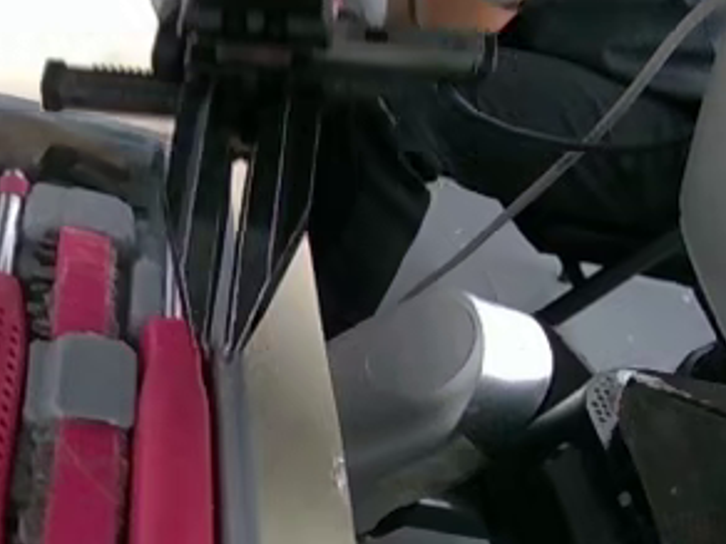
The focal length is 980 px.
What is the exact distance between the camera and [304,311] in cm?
33.2

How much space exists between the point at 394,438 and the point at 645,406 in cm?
35.6

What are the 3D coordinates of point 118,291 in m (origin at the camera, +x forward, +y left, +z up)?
(0.276, 0.071, -0.006)

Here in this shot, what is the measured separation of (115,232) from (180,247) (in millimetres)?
46

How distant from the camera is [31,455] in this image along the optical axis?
0.731ft

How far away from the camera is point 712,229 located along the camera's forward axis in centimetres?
29.8

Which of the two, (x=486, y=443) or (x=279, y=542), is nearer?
(x=279, y=542)

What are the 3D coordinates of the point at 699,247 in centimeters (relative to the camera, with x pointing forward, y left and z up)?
(30.4, -9.7, 0.7)

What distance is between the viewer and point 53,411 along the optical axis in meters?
0.23

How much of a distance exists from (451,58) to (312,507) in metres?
0.12

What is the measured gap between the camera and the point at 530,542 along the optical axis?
389mm

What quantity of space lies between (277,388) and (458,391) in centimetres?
16.4

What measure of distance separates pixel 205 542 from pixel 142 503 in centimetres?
1.7

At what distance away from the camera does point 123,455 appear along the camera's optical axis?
0.23 meters

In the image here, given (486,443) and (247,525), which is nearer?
(247,525)

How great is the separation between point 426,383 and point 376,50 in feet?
0.74

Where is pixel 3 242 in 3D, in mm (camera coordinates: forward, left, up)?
(270, 103, 9)

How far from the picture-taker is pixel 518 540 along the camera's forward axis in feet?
1.31

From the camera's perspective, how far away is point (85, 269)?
0.27 meters

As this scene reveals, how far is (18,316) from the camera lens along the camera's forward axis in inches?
9.89
